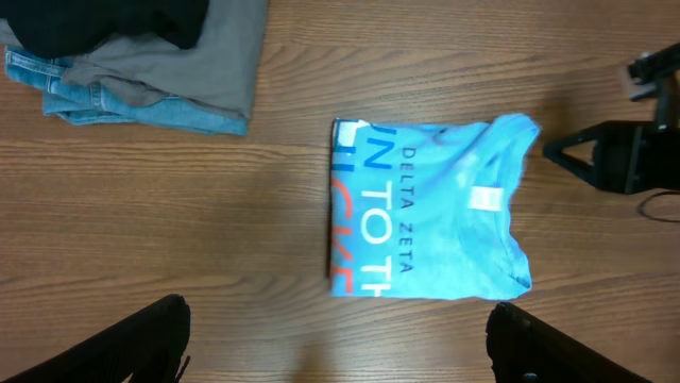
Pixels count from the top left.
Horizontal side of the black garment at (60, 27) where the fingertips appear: right
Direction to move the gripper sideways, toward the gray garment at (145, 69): left.
